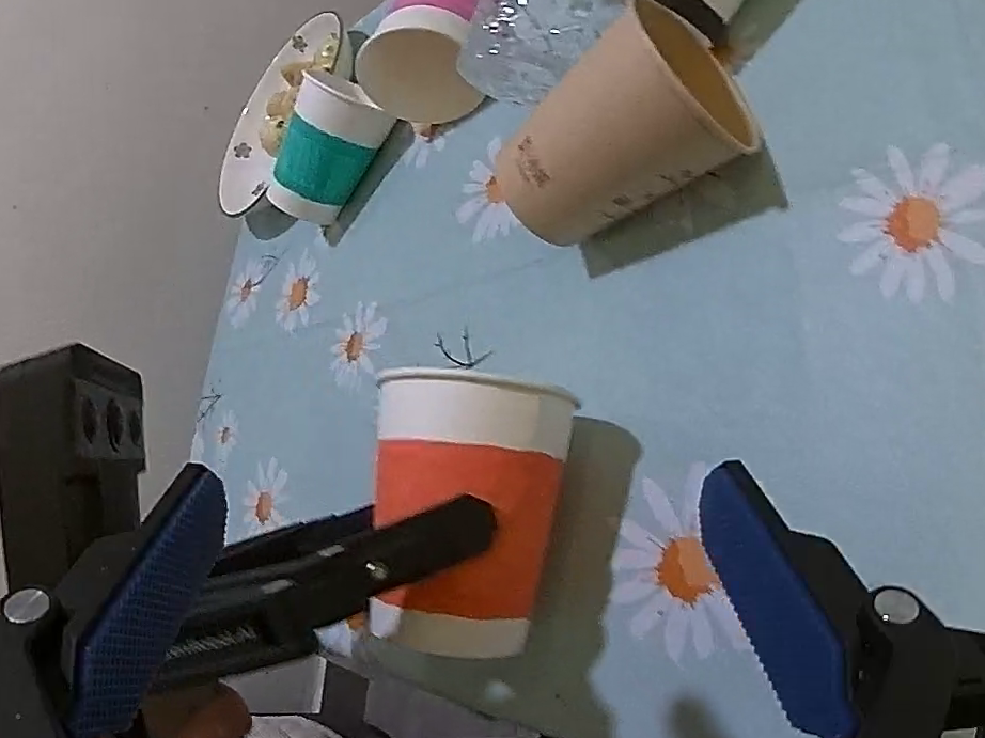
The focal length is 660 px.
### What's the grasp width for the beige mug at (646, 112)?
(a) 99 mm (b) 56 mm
(b)

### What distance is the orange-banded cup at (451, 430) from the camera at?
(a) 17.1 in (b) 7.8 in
(b)

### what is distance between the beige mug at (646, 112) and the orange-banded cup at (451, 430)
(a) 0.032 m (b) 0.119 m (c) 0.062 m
(b)

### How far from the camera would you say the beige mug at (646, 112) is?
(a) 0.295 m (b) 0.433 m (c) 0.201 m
(c)

